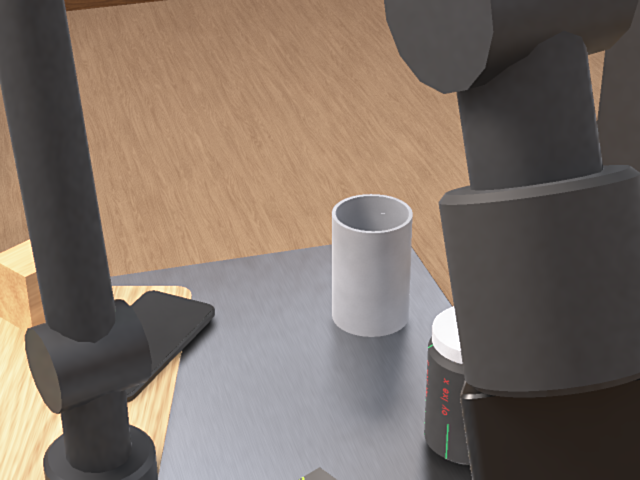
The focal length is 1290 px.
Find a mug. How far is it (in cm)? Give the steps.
Pixel: (371, 264)
Opposite edges: (372, 194), (372, 336)
Apparent size = 336 - 194 = 142 px
Actual size ≈ 12.6 cm
Distance from the camera = focal length · actual size / apparent size = 1290 · 12.6 / 142 = 114.5 cm
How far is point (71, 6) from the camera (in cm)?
417.2
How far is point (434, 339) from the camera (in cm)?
95.8
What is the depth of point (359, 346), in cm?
112.9
